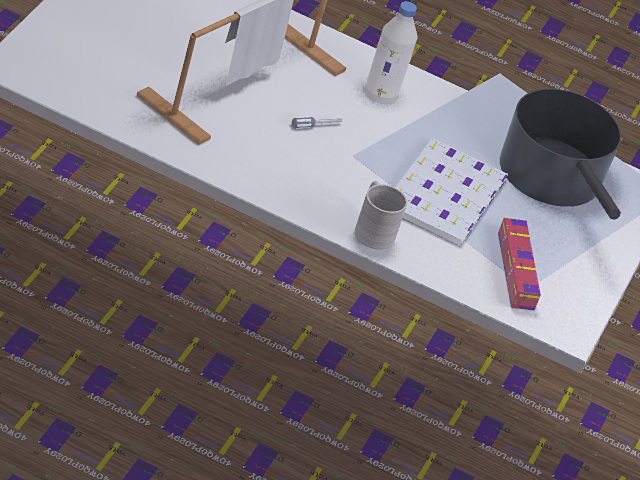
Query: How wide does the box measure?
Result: 5 cm
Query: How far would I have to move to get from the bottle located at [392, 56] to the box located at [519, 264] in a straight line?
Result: 50 cm
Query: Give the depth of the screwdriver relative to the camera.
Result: 443 cm
